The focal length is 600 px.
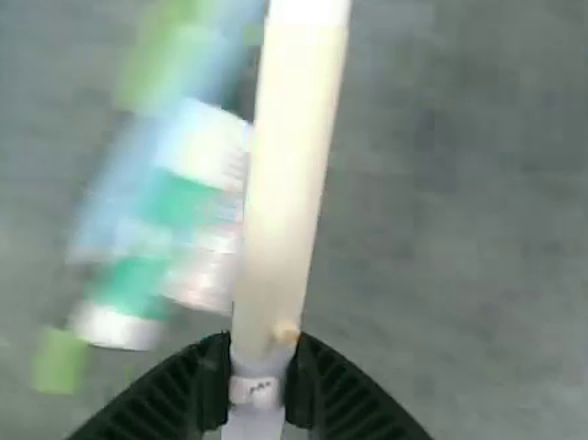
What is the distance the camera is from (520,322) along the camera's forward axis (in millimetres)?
218

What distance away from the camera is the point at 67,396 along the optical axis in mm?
214

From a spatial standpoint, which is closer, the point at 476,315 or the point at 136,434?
the point at 136,434

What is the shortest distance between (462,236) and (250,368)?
0.11m

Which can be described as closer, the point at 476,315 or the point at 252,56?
the point at 252,56

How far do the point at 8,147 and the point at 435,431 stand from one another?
18.1 centimetres

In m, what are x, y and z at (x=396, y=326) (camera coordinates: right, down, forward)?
(0.037, 0.038, 0.215)

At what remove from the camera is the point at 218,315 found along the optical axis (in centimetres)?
21.0

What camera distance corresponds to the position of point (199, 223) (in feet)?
0.64

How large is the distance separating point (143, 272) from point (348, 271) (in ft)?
0.23

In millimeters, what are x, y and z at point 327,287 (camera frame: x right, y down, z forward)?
(12, 24, 210)

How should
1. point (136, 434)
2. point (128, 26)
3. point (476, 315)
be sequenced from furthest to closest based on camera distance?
point (476, 315) > point (128, 26) > point (136, 434)

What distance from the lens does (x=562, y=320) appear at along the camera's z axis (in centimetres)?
21.9

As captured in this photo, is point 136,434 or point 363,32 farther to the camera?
point 363,32

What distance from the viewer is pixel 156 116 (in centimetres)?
19.3

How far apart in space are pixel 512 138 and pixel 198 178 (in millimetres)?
104

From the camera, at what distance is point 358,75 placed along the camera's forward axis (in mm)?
193

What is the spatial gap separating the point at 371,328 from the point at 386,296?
1.3 centimetres

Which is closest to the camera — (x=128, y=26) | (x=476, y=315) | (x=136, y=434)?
(x=136, y=434)

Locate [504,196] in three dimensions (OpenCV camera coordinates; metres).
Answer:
(0.072, -0.008, 0.206)

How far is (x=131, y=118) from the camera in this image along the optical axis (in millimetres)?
193

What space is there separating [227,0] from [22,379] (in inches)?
5.75

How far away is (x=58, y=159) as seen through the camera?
0.638 feet
